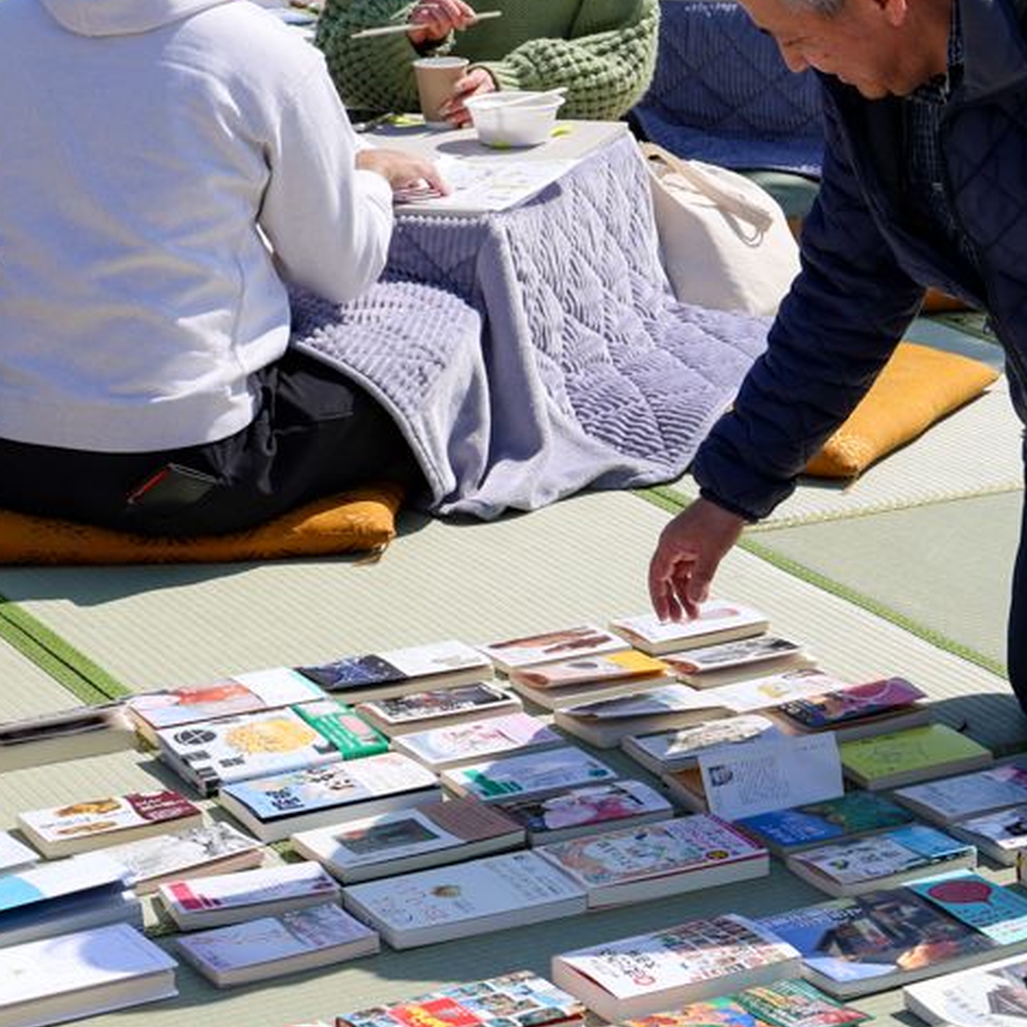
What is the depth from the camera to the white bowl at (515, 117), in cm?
469.5
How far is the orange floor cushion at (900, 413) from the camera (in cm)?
473.0
